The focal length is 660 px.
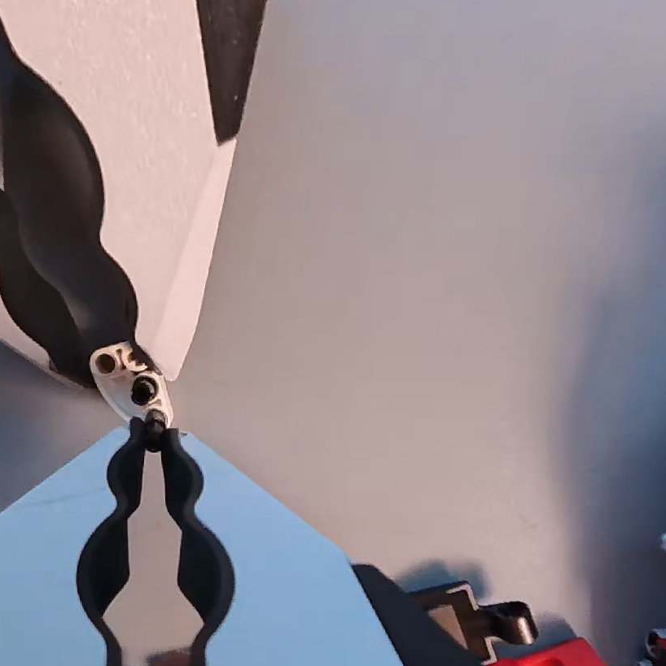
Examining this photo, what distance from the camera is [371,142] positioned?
0.163 metres

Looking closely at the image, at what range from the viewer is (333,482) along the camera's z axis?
0.168 metres

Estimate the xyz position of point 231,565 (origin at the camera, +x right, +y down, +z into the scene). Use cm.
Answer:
(-1.4, 3.3, 8.8)

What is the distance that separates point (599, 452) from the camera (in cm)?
17.5

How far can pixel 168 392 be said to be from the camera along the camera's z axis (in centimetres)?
16.0

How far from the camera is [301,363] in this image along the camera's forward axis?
0.540 ft

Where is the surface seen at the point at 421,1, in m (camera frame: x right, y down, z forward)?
(0.014, -0.064, 0.162)

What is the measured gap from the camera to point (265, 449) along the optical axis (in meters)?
0.165

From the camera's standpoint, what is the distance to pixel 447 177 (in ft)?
0.544

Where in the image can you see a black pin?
(153, 426)

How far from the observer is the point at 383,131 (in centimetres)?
16.3
